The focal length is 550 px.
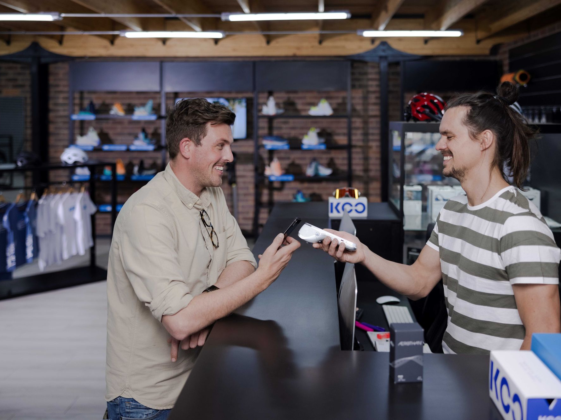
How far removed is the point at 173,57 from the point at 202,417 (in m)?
7.78

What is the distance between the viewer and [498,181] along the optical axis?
1.73 metres

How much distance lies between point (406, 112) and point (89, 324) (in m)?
3.09

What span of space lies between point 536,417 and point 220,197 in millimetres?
1427

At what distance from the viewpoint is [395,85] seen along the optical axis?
814 centimetres

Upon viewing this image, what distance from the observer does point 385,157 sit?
7.74 metres

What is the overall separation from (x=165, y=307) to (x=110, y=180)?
22.2 feet

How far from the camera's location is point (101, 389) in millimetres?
3480

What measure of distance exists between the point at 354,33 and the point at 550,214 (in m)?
4.97

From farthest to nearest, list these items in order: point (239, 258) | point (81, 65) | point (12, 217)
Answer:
1. point (81, 65)
2. point (12, 217)
3. point (239, 258)

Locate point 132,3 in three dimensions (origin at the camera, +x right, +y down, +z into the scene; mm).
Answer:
(-1725, -2408, 6474)

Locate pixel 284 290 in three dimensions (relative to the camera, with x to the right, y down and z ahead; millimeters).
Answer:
(16, 290, 1994)

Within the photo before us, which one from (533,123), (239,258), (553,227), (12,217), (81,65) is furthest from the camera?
(81,65)

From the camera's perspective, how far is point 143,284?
161 centimetres

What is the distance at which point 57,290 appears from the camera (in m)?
5.64

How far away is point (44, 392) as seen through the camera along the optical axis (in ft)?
11.2

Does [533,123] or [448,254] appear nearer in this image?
[448,254]

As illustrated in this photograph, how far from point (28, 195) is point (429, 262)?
27.5 feet

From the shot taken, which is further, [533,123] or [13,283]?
[13,283]

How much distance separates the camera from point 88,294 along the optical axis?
5.51 metres

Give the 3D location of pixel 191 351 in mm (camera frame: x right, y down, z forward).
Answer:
(-291, 462, 1807)

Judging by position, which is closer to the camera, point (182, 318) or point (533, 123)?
point (182, 318)

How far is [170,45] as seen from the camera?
8.03 m
